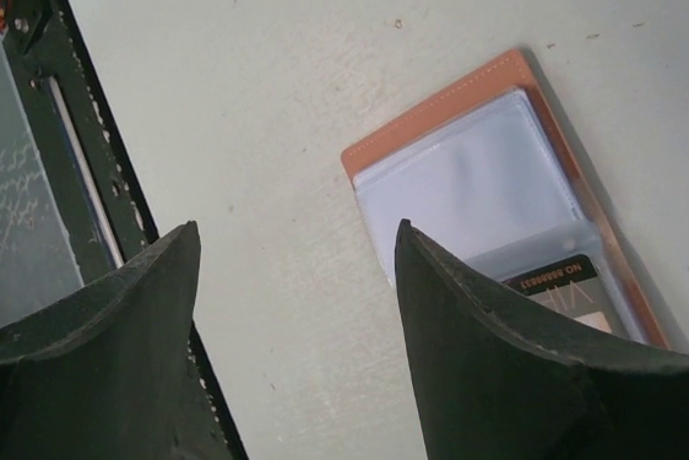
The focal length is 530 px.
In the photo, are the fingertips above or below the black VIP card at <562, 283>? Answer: In the photo, the fingertips are above the black VIP card at <562, 283>.
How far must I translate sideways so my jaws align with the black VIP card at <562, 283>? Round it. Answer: Measured left/right from the fingertips, the black VIP card at <562, 283> sits 10 centimeters right.
